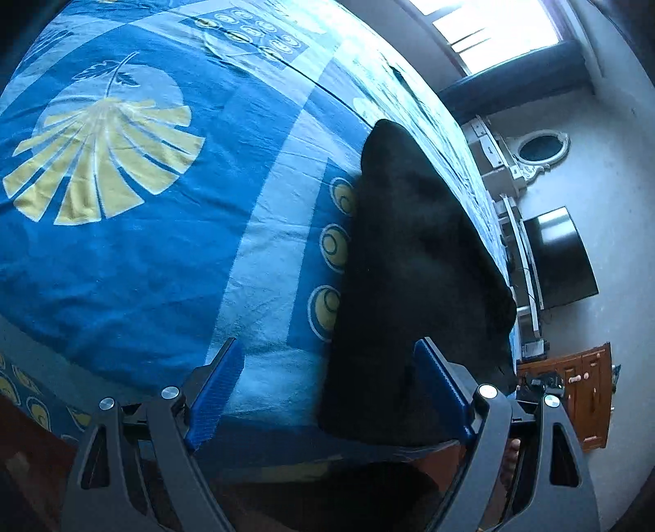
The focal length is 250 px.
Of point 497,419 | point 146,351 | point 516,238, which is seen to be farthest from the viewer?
point 516,238

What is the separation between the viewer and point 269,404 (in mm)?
113

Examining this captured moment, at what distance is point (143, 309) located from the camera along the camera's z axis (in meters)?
0.085

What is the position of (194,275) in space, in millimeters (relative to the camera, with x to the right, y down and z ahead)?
(-63, 2, 105)

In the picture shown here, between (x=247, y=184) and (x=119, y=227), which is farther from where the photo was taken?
(x=247, y=184)

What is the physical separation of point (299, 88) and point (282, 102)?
0.047 m

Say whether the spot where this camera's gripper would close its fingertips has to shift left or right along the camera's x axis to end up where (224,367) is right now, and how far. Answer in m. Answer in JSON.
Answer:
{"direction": "left", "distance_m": 0.041}

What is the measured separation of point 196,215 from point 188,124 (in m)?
0.067

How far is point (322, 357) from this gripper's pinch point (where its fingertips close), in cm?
2.2

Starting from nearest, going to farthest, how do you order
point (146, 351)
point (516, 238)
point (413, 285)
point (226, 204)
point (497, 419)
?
1. point (497, 419)
2. point (146, 351)
3. point (226, 204)
4. point (413, 285)
5. point (516, 238)

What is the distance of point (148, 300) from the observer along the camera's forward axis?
0.286 ft

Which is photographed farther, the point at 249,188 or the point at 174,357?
the point at 249,188

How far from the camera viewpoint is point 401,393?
0.389ft

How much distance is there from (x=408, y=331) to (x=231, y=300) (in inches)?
3.84

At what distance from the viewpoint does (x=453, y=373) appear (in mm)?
80

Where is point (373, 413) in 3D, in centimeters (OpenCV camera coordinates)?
(2.4, 7.4, 11.4)

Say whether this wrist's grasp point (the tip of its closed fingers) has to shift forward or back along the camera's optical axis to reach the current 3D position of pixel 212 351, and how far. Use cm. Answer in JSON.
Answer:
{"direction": "back", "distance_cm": 2.9}

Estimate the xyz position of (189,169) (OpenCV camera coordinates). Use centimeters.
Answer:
(-7.7, -5.7, 11.5)

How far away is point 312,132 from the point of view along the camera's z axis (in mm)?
198

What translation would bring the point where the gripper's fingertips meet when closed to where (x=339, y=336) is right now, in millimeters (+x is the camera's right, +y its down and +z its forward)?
(6, 3, 12)

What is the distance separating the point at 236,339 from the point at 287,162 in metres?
0.128

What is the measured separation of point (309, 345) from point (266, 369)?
31mm

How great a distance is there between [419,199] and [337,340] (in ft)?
0.421

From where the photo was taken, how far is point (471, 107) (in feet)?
7.149

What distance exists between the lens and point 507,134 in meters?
2.162

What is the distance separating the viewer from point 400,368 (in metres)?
0.125
